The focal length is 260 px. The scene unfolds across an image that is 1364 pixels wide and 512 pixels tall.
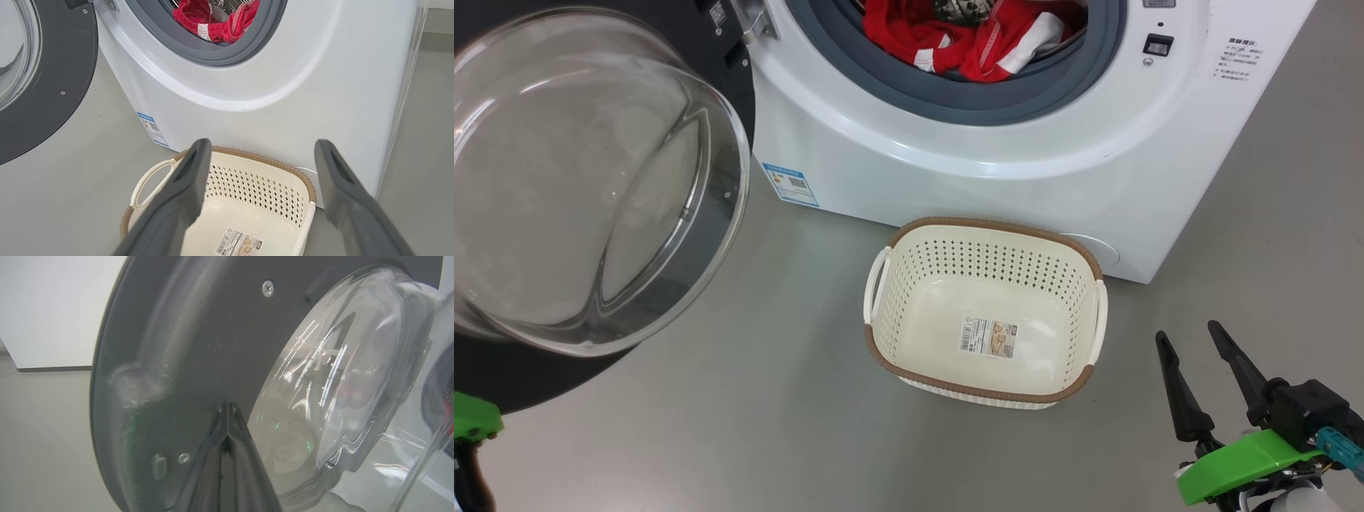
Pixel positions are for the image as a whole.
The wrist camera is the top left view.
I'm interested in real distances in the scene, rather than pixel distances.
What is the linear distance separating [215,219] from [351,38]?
435mm

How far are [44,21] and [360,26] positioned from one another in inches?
18.38

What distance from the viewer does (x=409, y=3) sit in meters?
0.203

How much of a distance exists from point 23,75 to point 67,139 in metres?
0.547

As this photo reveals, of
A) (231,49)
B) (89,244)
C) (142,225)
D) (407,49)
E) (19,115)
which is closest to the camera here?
(142,225)

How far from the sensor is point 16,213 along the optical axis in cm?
71.7

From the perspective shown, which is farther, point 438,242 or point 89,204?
point 89,204

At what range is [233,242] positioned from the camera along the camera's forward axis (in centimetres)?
50.4

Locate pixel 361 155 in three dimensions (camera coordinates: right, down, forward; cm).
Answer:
(18.6, 3.8, 35.1)

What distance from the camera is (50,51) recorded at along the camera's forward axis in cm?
44.6

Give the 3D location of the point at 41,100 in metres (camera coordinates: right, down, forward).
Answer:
(-0.316, -0.049, 0.468)

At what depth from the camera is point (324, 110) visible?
33.9 cm

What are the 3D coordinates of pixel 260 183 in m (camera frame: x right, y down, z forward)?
(0.064, 0.108, 0.510)

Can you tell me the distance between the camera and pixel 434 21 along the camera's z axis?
785 mm

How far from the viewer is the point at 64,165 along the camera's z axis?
82.6 cm

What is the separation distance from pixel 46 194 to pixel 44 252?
19.3 cm

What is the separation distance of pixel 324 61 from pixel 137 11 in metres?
0.345

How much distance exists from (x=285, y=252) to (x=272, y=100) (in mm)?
270

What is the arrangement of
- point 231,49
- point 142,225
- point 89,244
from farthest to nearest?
point 89,244 > point 231,49 > point 142,225

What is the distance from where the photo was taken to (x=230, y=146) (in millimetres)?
540

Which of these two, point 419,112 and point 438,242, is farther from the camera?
point 419,112

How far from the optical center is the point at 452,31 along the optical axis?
2.350 feet

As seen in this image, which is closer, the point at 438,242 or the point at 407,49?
the point at 407,49
